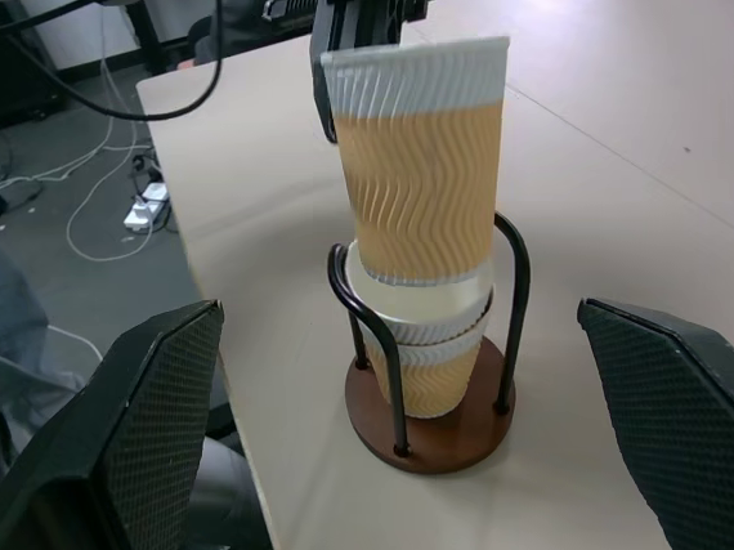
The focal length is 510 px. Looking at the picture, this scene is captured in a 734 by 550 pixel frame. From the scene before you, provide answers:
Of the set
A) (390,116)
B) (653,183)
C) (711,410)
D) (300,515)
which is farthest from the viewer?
(653,183)

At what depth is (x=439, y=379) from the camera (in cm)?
25.6

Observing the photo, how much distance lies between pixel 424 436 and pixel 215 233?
266 millimetres

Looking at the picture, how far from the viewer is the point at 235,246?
1.445 feet

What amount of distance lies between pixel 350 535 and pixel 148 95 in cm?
60.8

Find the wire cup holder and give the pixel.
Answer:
[429, 438]

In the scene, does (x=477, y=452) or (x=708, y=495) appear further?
(x=477, y=452)

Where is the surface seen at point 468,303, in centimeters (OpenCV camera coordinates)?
(4.3, 1.2, 22.1)

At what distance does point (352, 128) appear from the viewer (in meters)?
0.172

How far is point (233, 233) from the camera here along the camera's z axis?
1.488ft

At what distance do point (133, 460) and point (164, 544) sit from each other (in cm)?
1.6

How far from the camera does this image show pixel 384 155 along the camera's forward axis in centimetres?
17.3

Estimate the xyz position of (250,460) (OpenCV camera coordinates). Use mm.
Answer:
(-71, 113, 308)

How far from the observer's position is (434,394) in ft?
0.888

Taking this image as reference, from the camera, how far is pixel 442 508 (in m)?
0.278

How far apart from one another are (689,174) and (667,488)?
45.5cm

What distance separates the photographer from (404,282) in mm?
212
